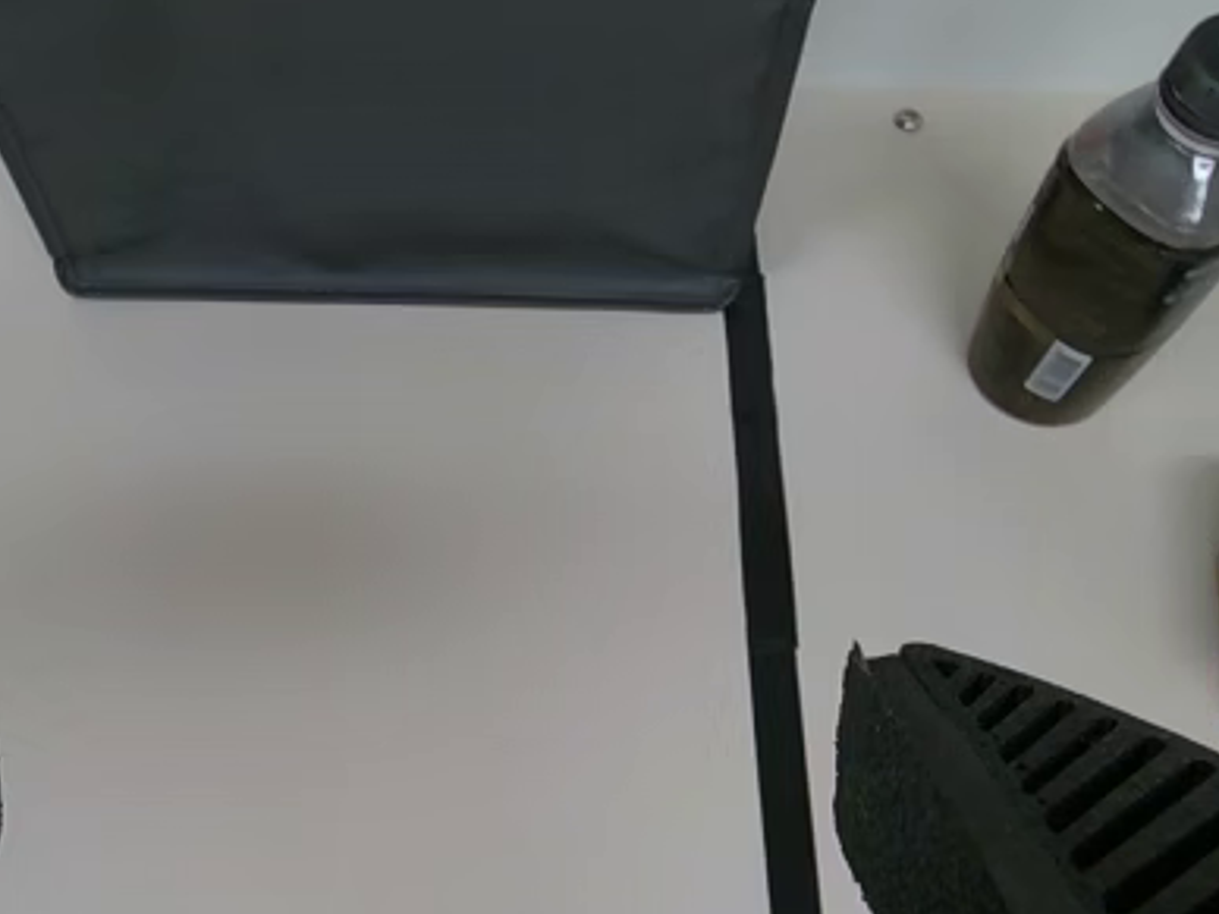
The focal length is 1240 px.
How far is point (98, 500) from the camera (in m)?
0.496
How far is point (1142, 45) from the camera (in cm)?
58.1
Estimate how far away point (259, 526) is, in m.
0.492
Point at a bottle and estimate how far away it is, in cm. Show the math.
Location: (1164, 190)
Edges: (1065, 148), (1216, 281)
Size in the image = √((1216 - 1065)² + (281 - 148)²) = 201 px
Real size ≈ 7.1 cm
Depth = focal length · real size / size in the image = 1240 · 7.1 / 201 = 43.8 cm
